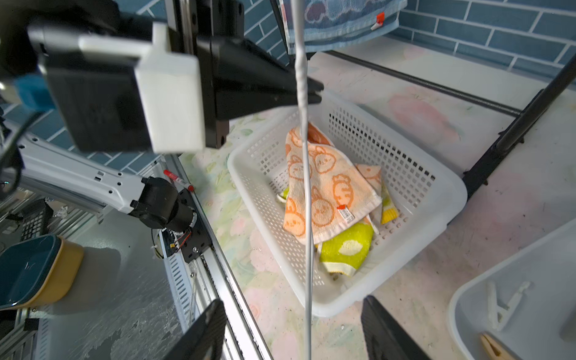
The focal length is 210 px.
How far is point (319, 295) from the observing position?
29.1 cm

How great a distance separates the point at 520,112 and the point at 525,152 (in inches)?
3.19

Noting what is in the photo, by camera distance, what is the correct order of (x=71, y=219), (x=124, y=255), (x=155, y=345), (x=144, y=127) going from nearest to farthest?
(x=144, y=127) < (x=155, y=345) < (x=124, y=255) < (x=71, y=219)

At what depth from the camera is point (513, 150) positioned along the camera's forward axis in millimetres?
374

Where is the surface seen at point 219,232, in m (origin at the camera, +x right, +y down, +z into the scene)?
(-0.163, 0.118, 0.490)

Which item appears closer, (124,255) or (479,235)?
(479,235)

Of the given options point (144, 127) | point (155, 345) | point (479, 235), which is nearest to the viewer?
point (144, 127)

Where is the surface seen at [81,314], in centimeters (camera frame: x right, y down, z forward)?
(-51.1, 31.1, 50.1)

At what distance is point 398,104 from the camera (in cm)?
50.3

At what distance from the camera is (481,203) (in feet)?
1.15

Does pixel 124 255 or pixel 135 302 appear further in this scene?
pixel 124 255

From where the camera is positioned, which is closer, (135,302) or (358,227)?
(358,227)

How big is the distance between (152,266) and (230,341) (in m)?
0.28

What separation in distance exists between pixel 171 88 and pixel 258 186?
392 millimetres

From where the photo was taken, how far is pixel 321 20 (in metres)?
0.44

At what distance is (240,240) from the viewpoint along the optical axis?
0.46 metres

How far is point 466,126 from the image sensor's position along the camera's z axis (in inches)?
16.75

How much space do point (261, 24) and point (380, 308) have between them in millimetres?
774

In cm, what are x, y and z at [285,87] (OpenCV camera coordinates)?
(-0.2, -6.1, 14.9)

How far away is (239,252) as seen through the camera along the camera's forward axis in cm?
44.9

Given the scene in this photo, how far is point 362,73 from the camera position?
0.59 metres

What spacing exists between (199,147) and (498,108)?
0.57 meters

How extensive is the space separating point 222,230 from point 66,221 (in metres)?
0.65
